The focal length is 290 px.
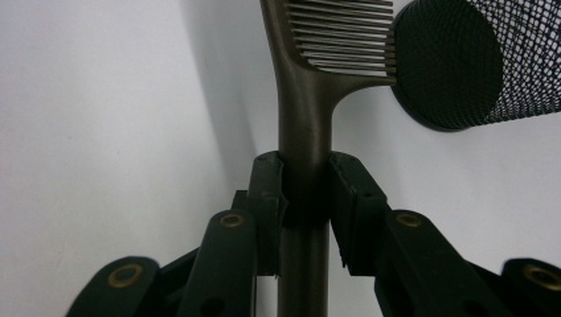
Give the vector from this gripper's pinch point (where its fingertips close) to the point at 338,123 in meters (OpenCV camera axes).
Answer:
(0.022, -0.025, 0.042)

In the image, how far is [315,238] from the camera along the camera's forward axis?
87 millimetres

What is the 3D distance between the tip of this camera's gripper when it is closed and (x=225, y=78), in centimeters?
6.4

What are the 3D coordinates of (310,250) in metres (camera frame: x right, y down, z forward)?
(0.009, 0.028, 0.087)

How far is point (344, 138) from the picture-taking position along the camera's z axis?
15.5cm

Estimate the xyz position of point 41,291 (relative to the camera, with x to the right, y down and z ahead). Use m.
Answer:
(-0.097, 0.054, 0.116)

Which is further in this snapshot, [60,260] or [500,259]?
[500,259]

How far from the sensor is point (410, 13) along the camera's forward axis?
0.158m

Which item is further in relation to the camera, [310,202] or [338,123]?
[338,123]

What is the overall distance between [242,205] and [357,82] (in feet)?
0.160

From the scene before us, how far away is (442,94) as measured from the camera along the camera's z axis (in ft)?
0.505

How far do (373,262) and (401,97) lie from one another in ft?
0.382

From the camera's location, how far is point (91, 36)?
126 millimetres

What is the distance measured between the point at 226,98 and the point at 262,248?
0.090 m

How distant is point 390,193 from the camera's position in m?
0.160

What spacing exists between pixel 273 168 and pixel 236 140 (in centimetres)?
6.3

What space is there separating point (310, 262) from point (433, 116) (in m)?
0.120

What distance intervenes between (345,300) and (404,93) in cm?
11.6

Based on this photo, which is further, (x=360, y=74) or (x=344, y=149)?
(x=344, y=149)

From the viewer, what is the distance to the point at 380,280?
0.228 ft

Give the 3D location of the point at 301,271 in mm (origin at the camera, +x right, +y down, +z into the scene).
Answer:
(6, 34, 87)

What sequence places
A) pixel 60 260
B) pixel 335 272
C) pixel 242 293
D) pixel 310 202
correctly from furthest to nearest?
pixel 335 272 > pixel 60 260 > pixel 310 202 > pixel 242 293

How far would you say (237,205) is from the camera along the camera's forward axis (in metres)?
0.079

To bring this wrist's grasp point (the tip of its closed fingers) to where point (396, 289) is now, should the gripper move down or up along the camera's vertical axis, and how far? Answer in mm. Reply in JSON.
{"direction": "down", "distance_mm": 24}

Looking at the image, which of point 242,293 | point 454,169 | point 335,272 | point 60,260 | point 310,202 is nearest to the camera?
point 242,293

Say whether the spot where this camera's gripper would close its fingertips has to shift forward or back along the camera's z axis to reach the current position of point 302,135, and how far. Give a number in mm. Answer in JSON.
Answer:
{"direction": "back", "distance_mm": 29}

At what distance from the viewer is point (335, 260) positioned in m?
0.147
